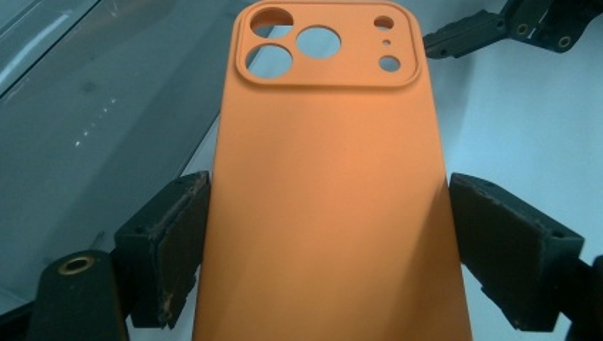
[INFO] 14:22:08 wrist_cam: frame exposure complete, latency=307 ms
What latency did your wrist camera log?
The logged latency was 307 ms.
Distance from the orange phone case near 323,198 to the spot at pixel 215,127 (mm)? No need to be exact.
119
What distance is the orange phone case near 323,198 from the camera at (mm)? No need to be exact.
85
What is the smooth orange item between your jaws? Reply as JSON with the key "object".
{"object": "phone case"}
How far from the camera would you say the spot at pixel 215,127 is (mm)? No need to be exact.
184
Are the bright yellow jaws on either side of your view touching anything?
The jaws are black, not yellow.
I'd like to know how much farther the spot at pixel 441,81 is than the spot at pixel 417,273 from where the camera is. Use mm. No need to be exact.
129
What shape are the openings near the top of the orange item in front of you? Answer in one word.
Round
